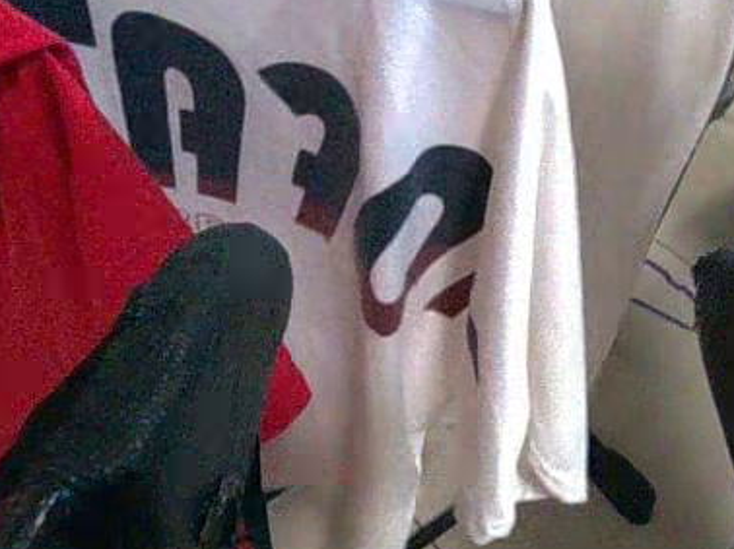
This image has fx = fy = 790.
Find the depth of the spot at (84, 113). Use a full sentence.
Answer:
The camera sees the spot at (84, 113) at a depth of 24.5 centimetres.
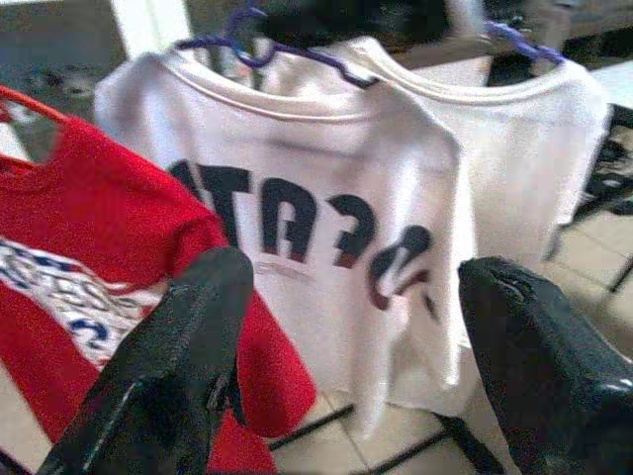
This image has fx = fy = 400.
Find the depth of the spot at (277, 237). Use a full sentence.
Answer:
The camera sees the spot at (277, 237) at a depth of 41.3 centimetres.
